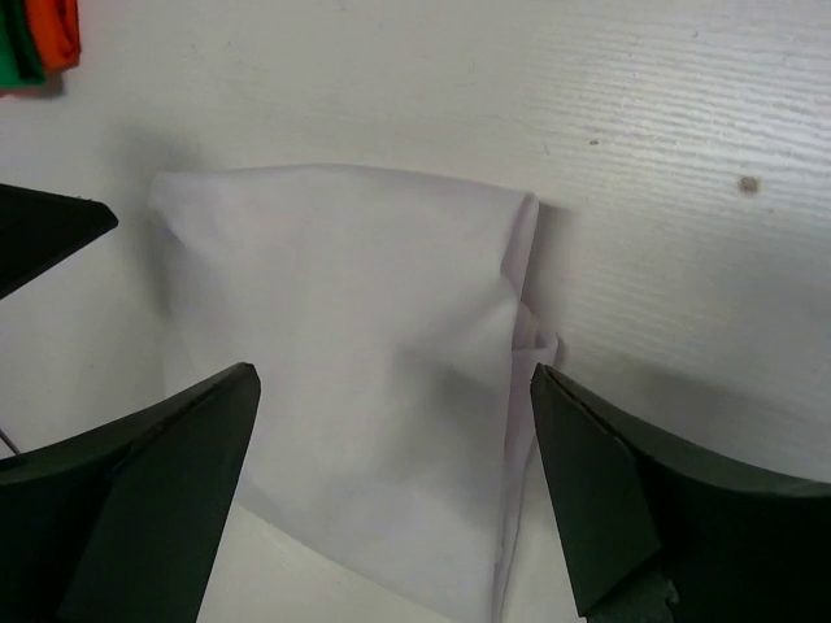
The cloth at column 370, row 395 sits 0.11 m from the gripper's fingertips.
